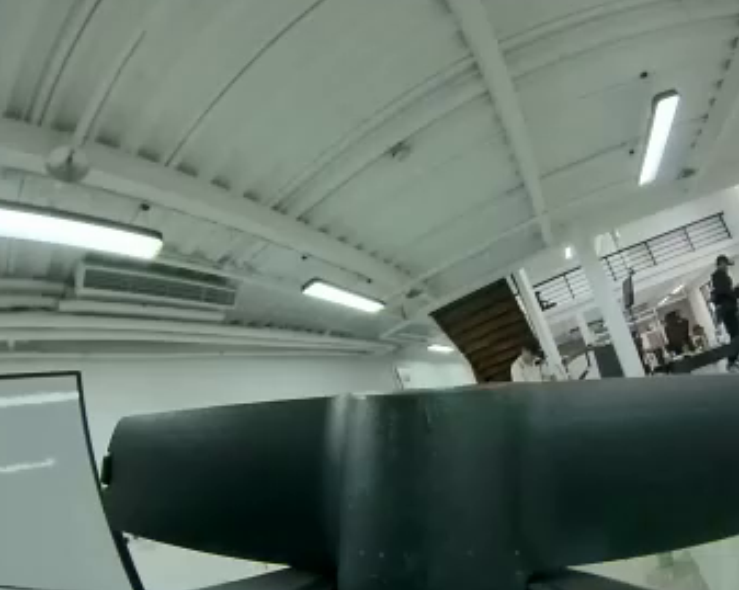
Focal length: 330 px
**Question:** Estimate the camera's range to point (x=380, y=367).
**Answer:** Around 198.3 in

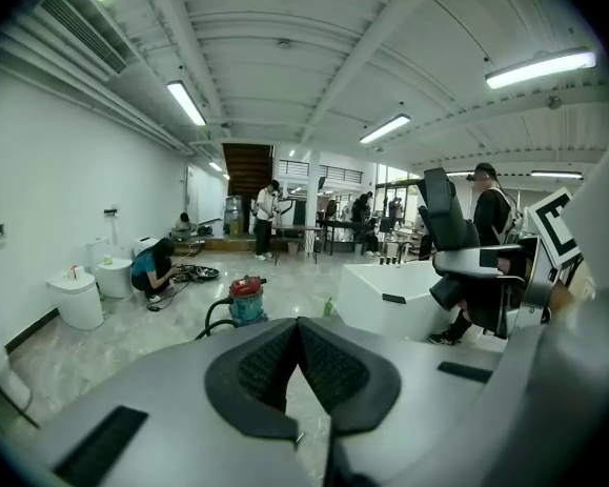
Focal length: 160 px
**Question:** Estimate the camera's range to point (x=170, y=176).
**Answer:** Around 107.4 in

